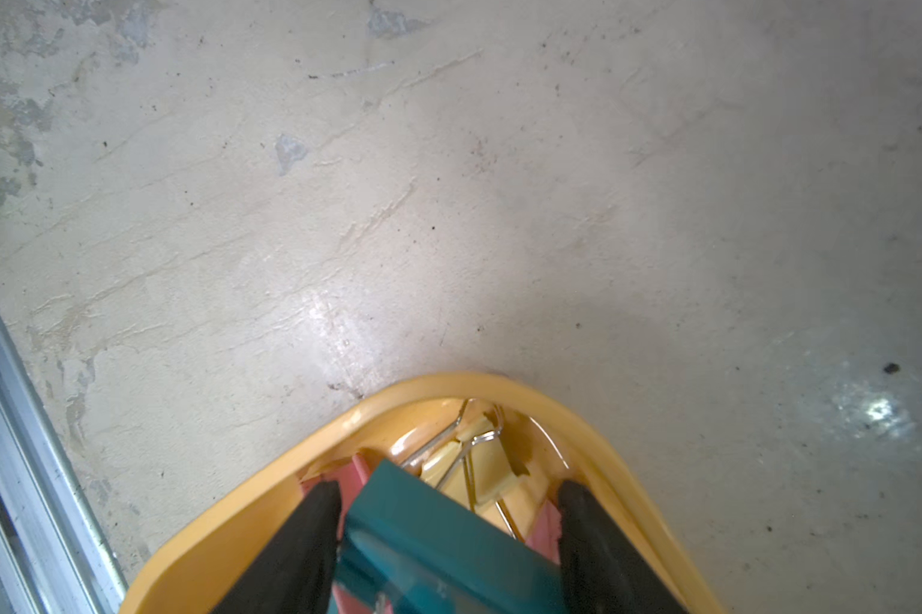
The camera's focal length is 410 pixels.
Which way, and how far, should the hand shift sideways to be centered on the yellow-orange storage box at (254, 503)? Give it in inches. Roughly 2.2 in left.
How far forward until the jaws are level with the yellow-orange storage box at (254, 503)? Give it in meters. It's 0.011 m.
